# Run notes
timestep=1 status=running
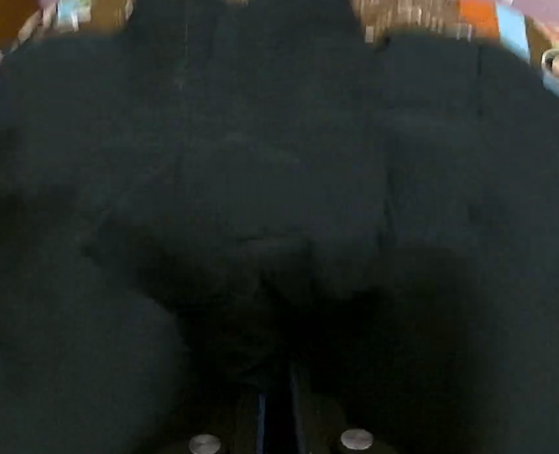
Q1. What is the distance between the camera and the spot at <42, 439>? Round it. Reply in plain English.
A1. About 11cm from the camera.

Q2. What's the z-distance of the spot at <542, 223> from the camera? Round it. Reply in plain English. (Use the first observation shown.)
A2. Roughly 15cm.

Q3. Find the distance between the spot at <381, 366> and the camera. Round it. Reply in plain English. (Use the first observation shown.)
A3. Looks like 12cm.

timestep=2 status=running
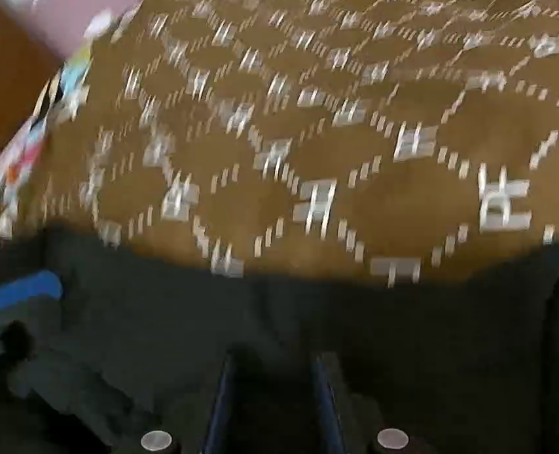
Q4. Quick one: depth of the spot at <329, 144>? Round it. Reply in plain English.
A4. Looks like 27cm.

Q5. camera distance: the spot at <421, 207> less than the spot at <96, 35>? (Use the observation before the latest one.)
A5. Yep

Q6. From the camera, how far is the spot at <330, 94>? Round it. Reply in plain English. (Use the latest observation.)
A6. 34cm, roughly.

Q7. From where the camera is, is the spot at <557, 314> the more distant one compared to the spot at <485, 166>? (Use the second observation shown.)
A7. Nope

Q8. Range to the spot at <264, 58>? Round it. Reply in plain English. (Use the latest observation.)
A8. Maybe 44cm.

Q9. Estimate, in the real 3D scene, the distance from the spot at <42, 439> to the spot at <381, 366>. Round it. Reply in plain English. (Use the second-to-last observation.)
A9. They're about 12cm apart.

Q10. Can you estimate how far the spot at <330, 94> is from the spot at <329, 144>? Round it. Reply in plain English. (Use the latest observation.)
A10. It comes to 9cm.

